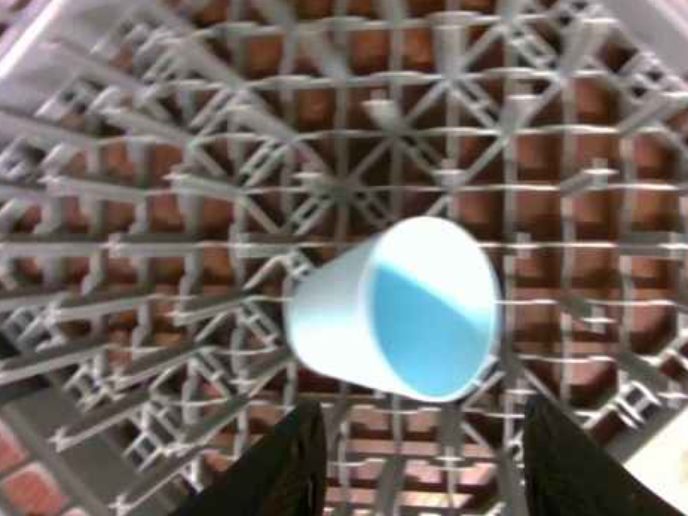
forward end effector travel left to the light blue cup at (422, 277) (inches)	5.5
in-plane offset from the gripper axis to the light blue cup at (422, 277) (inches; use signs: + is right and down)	0.1, 1.3
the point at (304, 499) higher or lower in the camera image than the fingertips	lower
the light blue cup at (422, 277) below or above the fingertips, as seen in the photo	above
